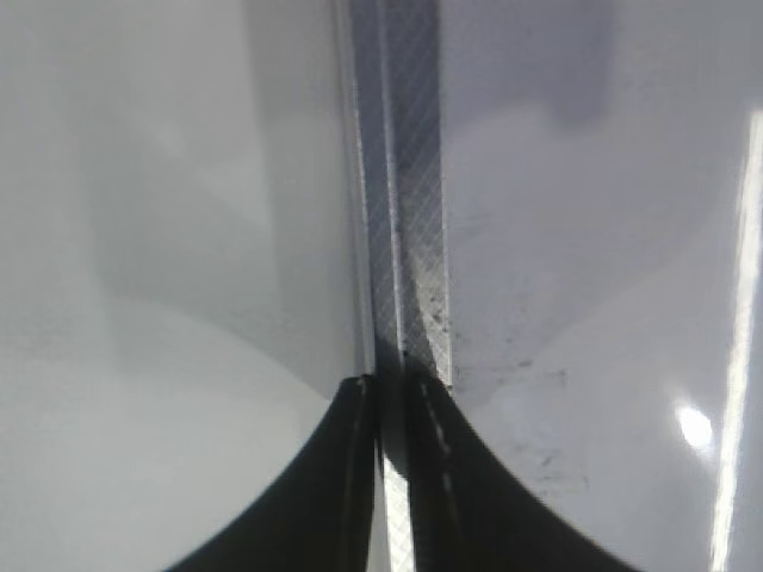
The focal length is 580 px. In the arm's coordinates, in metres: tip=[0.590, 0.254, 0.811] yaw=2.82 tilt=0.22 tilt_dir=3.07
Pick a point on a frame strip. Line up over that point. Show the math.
Frame strip: at (405, 180)
Going straight down, the gripper lands at: (388, 409)
Offset right in the image ~ 0.003 m
Offset up in the image ~ 0.049 m
Image right, in the arm's axes = (cos(yaw), sin(yaw)) = (cos(2.82), sin(2.82)) = (-0.949, 0.316)
Image up, in the arm's axes = (-sin(yaw), cos(yaw)) = (-0.316, -0.949)
Move = offset right * image right + offset up * image up = 0.003 * (-0.949, 0.316) + 0.049 * (-0.316, -0.949) = (-0.018, -0.046) m
Goal = tip + move = (0.590, 0.254) + (-0.018, -0.046) = (0.572, 0.208) m
Distance to move = sqrt((-0.018)**2 + (-0.046)**2) = 0.049 m
Lined up before the move (within 0.02 m)? 0.049 >= 0.02, so no
